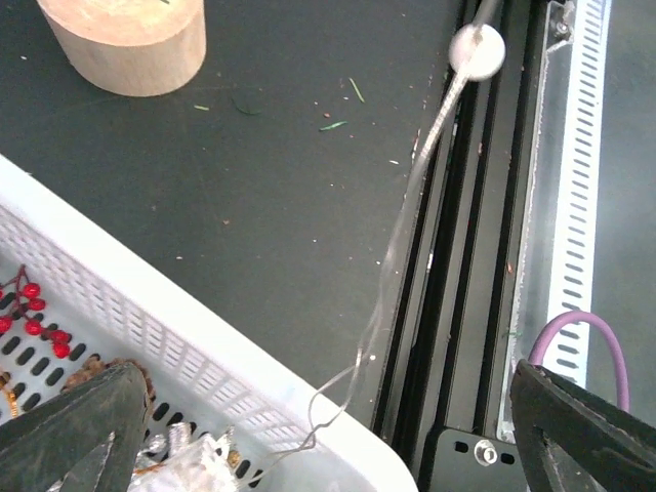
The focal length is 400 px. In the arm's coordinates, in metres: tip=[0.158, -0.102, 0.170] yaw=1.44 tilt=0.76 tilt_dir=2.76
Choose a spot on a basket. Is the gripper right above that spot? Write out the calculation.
Basket: at (267, 379)
Spot straight below the gripper: (297, 379)
Error right in the image ≈ -0.011 m
Error up in the image ≈ 0.001 m
Image right, in the arm's axes = (cos(yaw), sin(yaw)) = (cos(1.44), sin(1.44)) = (0.130, 0.991)
Image up, in the arm's axes = (-sin(yaw), cos(yaw)) = (-0.991, 0.130)
Move = error right × image right + error up × image up = -0.011 × (0.130, 0.991) + 0.001 × (-0.991, 0.130) = (-0.002, -0.011) m
Goal = tip + move = (0.158, -0.102) + (-0.002, -0.011) = (0.156, -0.113) m
Length of the move = √((-0.002)² + (-0.011)²) = 0.011 m
Lined up (within 0.02 m)? 0.011 < 0.02, so yes
